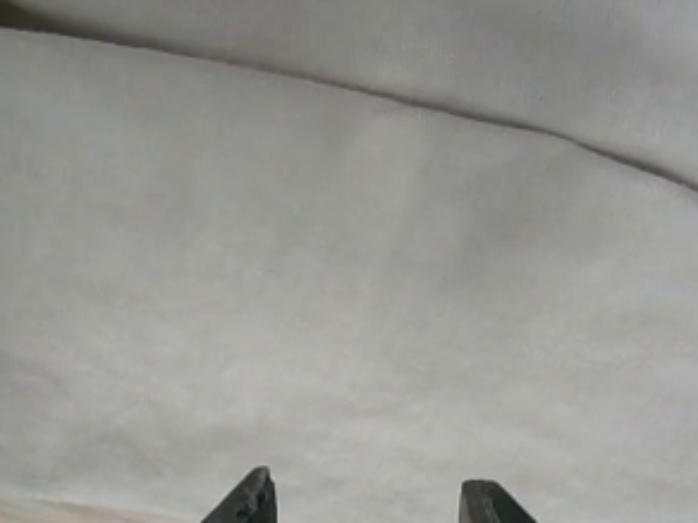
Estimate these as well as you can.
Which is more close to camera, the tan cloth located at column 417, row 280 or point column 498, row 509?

Point column 498, row 509.

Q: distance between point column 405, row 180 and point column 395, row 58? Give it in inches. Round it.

1in.

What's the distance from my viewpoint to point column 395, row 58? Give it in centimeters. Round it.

17cm.

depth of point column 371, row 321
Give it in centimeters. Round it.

19cm.

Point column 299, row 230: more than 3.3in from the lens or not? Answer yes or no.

Yes.

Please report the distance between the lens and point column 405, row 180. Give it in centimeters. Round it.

18cm.

